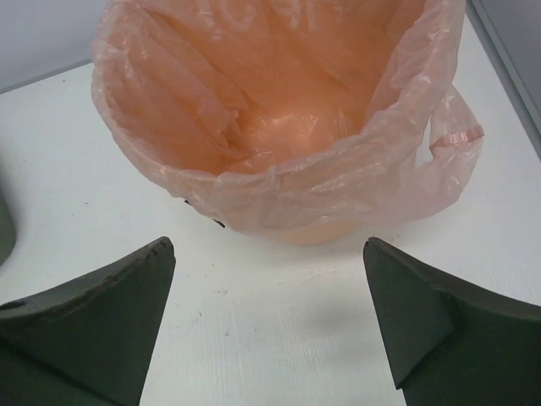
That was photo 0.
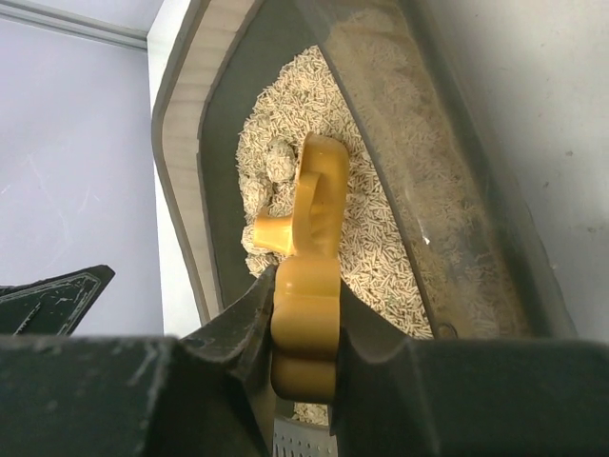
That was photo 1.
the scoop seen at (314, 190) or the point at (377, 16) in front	the point at (377, 16)
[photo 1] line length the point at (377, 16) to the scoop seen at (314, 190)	3 inches
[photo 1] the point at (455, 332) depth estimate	5 inches
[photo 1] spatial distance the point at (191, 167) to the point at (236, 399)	12 inches
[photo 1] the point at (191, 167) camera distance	14 inches
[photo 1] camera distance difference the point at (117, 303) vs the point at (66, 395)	27 inches
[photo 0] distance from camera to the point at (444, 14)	7 inches
